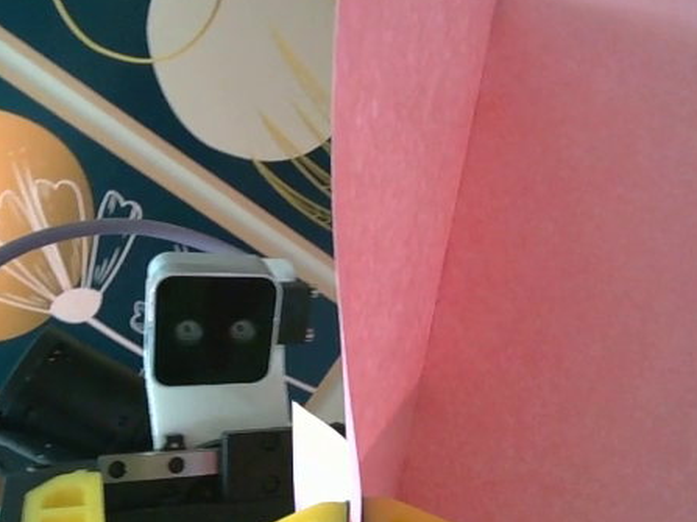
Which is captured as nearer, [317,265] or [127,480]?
[127,480]

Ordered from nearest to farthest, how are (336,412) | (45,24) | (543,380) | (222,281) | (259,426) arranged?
(543,380)
(222,281)
(259,426)
(45,24)
(336,412)

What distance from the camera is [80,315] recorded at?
0.687 meters

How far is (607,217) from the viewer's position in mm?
169

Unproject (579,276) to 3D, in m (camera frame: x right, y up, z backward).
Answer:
(0.062, -0.004, -0.166)

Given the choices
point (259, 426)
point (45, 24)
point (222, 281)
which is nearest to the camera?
point (222, 281)

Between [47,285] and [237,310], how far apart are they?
55.3 cm

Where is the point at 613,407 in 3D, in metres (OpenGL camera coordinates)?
(0.069, -0.038, -0.158)

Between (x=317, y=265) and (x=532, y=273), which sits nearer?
(x=532, y=273)

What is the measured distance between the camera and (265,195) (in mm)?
732

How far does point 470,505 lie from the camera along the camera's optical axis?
0.156 meters

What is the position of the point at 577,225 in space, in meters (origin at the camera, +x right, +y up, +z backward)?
(0.063, 0.010, -0.170)

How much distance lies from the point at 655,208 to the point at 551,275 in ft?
0.110

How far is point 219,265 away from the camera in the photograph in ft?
0.691

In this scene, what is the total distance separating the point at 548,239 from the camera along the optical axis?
0.556 feet

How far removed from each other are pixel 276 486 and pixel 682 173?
16.4 centimetres

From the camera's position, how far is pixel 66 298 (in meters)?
0.683

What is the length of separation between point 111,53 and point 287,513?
1.985 ft

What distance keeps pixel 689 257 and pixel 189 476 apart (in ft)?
0.572

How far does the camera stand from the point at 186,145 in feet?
2.318

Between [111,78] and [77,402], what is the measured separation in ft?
1.674

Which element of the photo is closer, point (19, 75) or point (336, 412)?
point (19, 75)

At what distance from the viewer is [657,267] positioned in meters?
0.164
